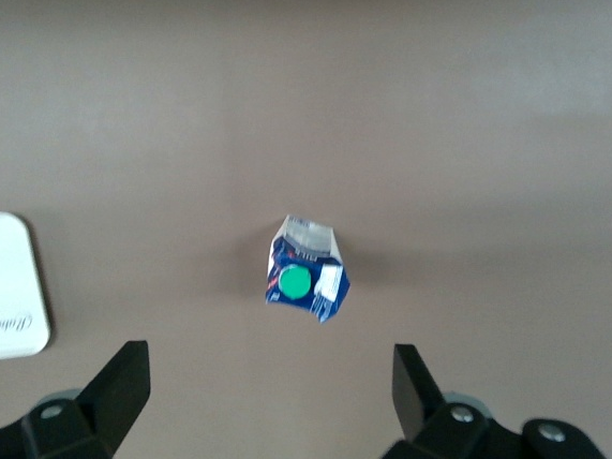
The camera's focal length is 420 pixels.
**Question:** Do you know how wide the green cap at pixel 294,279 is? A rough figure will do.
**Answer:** 3 cm.

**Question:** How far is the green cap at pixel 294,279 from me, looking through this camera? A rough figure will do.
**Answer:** 43 cm.

